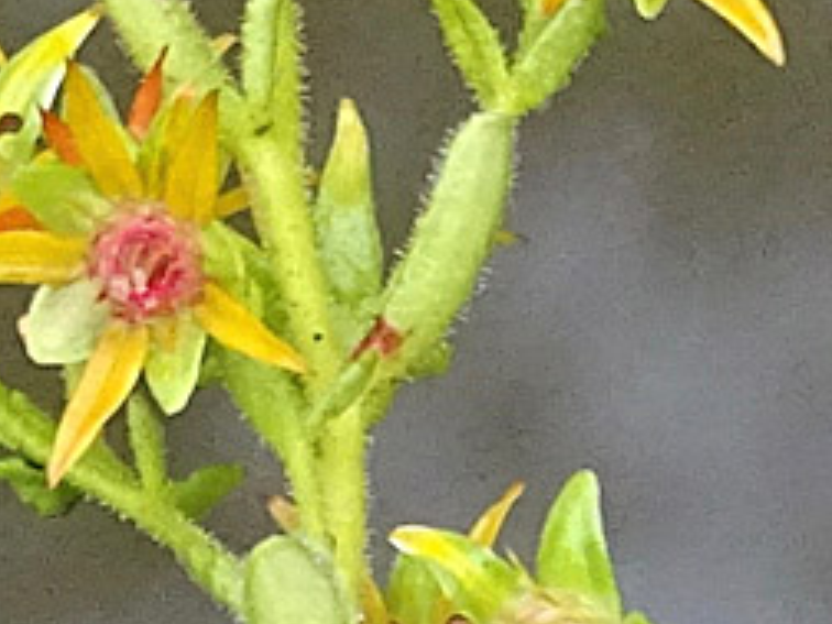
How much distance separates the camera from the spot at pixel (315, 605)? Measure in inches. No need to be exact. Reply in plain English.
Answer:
That's 4 inches.
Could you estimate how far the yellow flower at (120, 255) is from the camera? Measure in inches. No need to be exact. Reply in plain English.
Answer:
The camera is 4 inches from the yellow flower at (120, 255).
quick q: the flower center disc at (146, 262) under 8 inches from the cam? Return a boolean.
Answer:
true
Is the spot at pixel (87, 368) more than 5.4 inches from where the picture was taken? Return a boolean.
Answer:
false
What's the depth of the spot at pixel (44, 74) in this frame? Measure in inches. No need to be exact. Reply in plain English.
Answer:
Somewhere near 4 inches.
